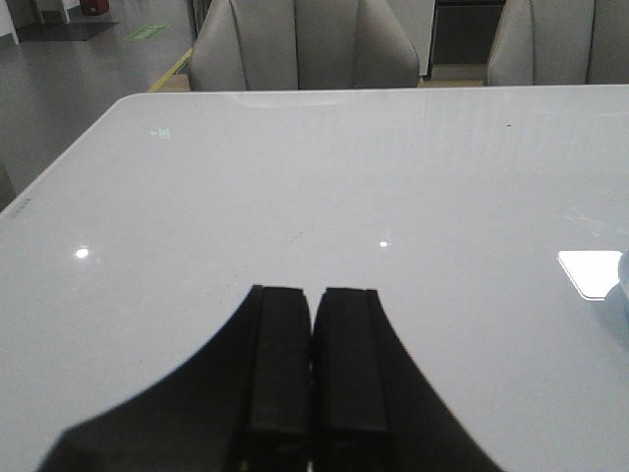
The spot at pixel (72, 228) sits 49.7 cm from the camera.
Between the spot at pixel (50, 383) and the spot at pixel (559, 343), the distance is 35.7 cm.
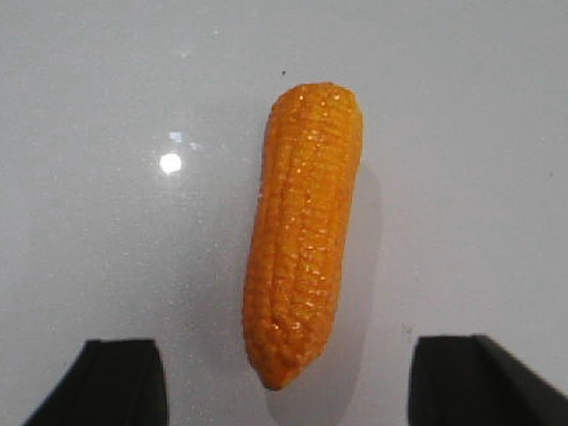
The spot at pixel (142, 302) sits 28.6 cm from the camera.
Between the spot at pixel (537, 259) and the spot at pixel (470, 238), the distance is 3.0 cm.
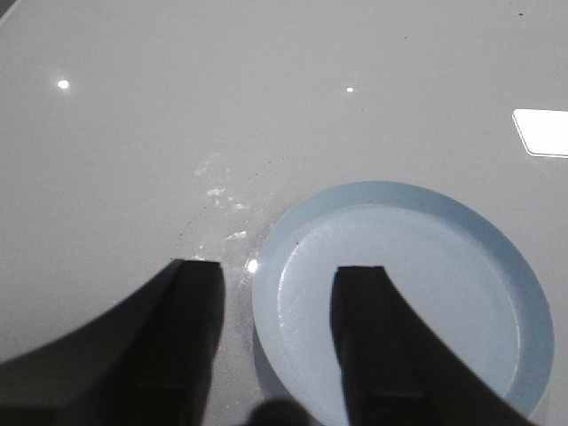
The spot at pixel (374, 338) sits 8.8 cm from the camera.
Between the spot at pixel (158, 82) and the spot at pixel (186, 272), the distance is 37.1 cm.
